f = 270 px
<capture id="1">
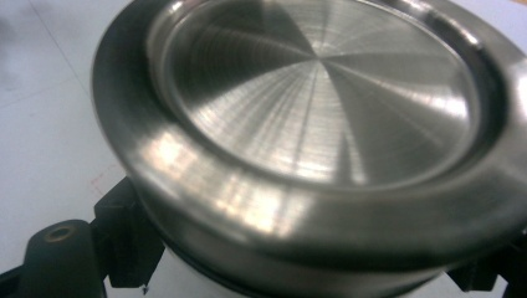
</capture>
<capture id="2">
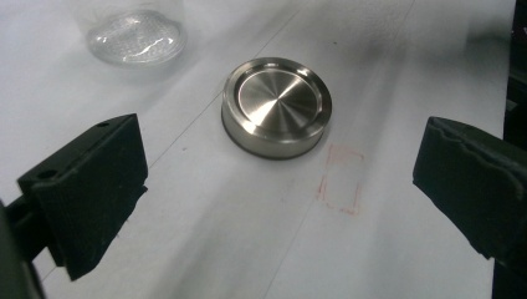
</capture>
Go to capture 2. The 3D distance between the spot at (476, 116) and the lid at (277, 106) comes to 17.2cm.
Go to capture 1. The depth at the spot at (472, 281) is 7.2cm.
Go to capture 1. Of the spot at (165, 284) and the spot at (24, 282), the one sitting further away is the spot at (165, 284).
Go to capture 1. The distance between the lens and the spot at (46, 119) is 19.9cm.
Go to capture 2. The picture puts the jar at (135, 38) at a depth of 21.0cm.
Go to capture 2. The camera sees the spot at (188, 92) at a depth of 19.1cm.
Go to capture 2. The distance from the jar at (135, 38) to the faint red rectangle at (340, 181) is 18.7cm.
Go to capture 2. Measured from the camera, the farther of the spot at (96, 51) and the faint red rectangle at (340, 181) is the spot at (96, 51).
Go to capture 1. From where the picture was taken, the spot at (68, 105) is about 20.8cm away.
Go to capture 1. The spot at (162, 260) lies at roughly 13.1cm from the camera.
